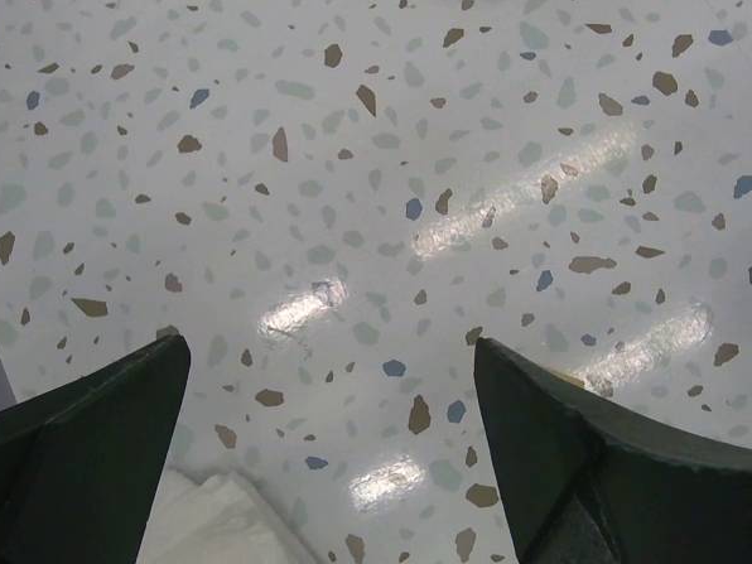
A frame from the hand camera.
the white cloth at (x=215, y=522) distance from viewpoint:
0.326 m
lateral correction for the white cloth:
left
